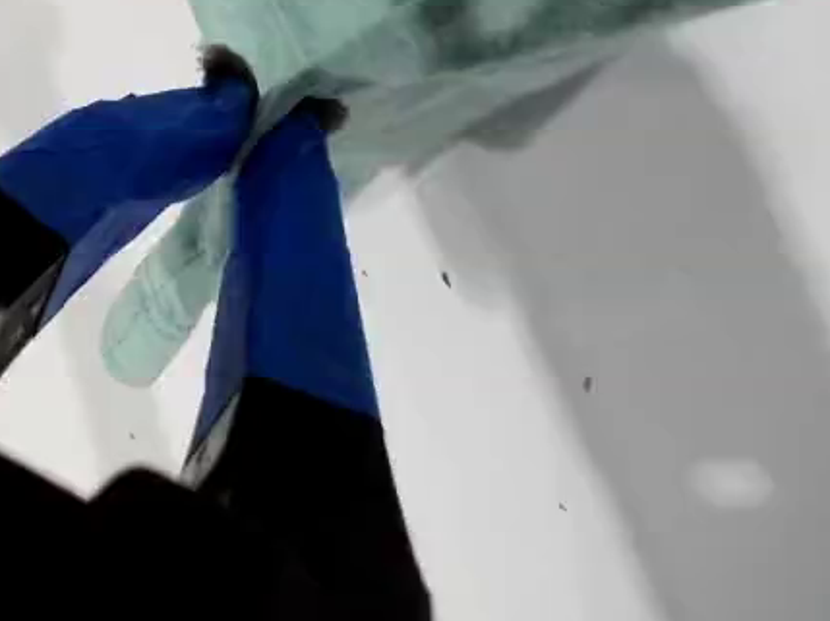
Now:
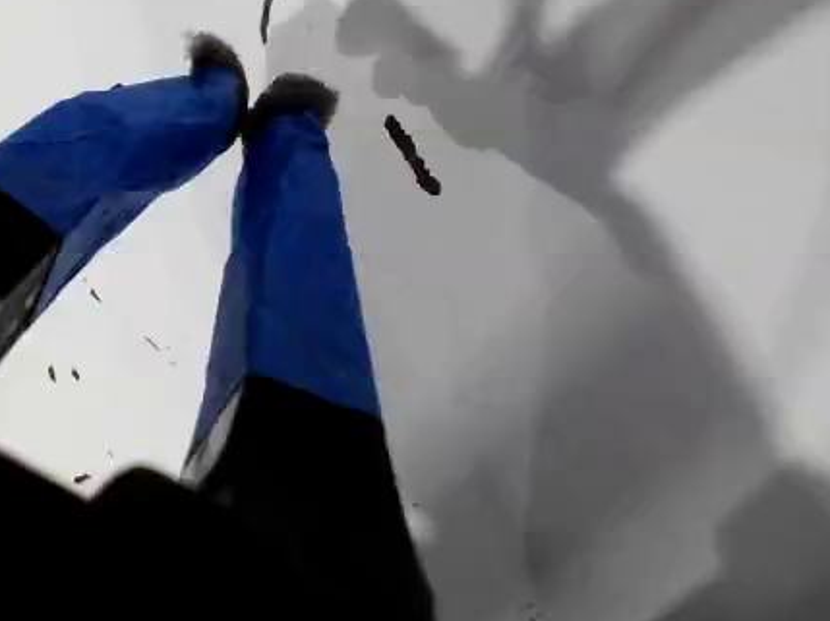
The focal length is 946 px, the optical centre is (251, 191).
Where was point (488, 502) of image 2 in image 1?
out of view
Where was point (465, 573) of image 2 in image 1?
out of view
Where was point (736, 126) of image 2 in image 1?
out of view
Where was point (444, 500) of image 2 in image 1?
out of view
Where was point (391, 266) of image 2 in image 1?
out of view
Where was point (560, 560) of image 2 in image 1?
out of view
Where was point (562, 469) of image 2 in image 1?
out of view
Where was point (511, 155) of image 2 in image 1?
out of view
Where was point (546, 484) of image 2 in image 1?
out of view
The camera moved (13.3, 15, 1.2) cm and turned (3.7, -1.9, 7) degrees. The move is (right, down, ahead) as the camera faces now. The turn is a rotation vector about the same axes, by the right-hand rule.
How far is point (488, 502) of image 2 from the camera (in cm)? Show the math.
In image 1: out of view, so can't triangulate
Depth ≈ 18.8 cm
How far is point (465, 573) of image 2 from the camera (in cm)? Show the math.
In image 1: out of view, so can't triangulate
Depth ≈ 19.3 cm
